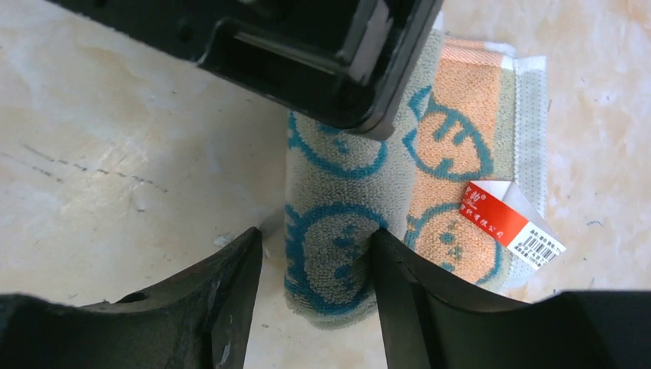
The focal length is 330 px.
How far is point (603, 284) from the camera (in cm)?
26.0
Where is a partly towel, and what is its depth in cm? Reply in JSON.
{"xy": [348, 187], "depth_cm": 12.2}
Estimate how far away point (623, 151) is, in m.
0.239
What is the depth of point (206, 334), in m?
0.074
